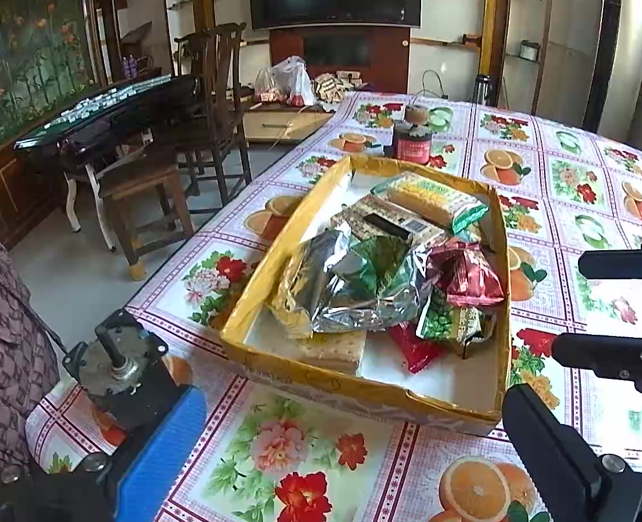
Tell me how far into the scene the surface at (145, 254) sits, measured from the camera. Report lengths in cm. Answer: 148.5 centimeters
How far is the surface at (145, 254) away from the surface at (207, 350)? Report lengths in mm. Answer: 1430 millimeters
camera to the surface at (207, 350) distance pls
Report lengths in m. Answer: 0.255 meters
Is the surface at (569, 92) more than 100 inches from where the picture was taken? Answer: nope
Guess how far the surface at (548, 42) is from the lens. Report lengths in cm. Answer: 153.5 centimeters
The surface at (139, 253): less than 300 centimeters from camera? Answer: yep
